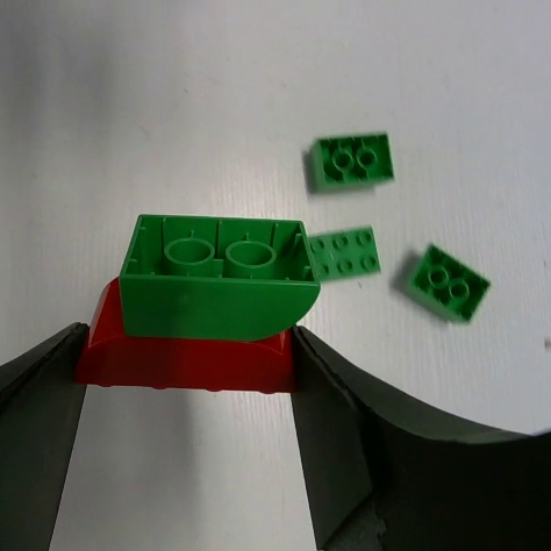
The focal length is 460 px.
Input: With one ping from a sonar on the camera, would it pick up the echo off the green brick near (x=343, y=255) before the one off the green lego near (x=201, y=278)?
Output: no
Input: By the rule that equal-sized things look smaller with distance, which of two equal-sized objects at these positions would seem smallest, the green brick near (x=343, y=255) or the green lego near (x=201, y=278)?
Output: the green brick
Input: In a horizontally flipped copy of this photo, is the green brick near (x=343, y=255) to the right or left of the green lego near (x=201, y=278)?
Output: left
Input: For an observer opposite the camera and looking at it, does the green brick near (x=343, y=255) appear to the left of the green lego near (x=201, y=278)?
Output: yes
